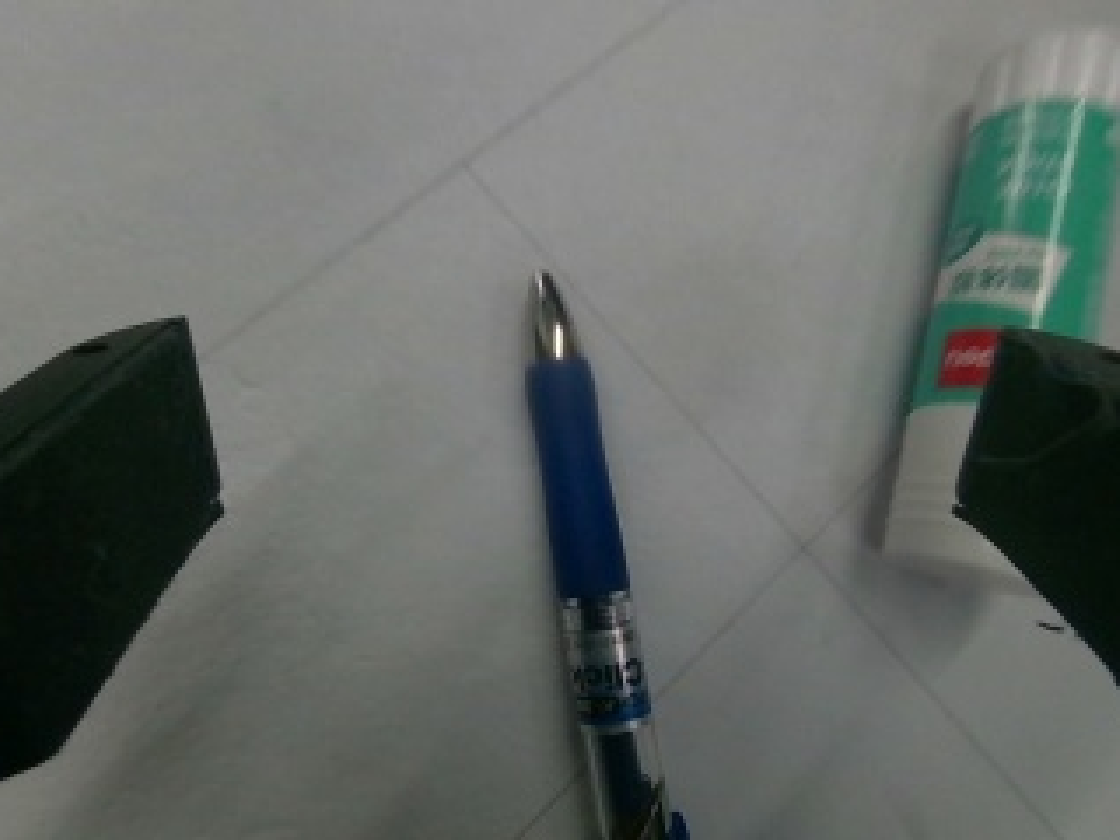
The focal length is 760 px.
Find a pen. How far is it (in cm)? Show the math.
Position in the image: (603, 673)
Edge pixels: (559, 567), (624, 553)
Size in the image = √((624 - 559)² + (567 - 553)²) = 66 px
Actual size ≈ 1.1 cm
Distance from the camera = focal length × actual size / size in the image = 760 × 1.1 / 66 = 12.7 cm
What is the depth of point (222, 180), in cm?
13.3
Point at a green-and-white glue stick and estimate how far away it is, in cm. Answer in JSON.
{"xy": [1027, 236], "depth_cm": 12.3}
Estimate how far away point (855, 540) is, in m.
0.135
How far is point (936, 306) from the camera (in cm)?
13.2
